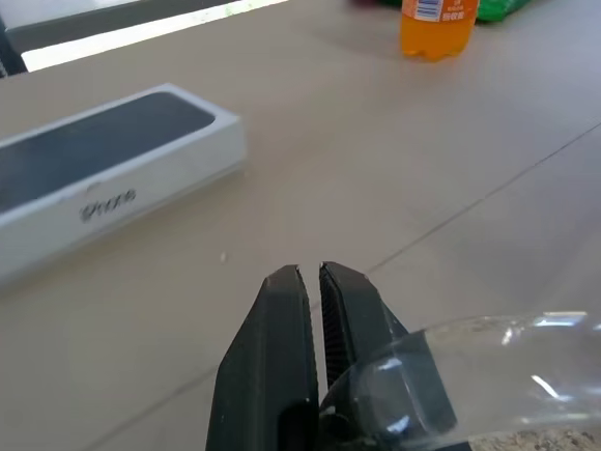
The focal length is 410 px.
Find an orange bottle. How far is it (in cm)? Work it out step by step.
Position in the image: (436, 28)
Opposite edges: (401, 30), (471, 30)
Size in the image = 471 - 401 = 70 px
Real size ≈ 5.8 cm
Distance = focal length * real size / size in the image = 410 * 5.8 / 70 = 34.0 cm
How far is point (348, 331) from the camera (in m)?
0.071
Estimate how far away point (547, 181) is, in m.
0.221
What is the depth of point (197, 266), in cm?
19.5
